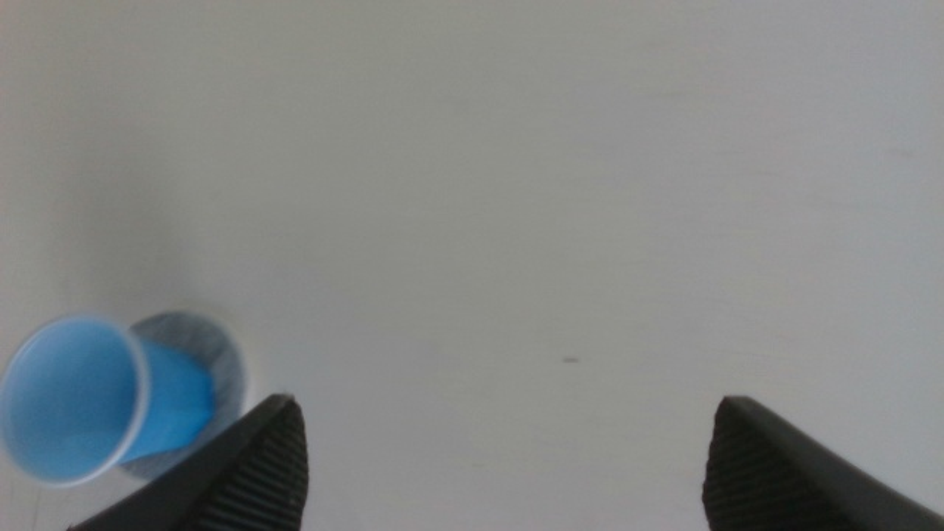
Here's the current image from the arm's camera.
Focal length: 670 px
the cup at [86, 401] left/right from fingers: 18.8 centimetres to the left
remaining gripper advance to the cup at [86, 401]: 17.2 centimetres
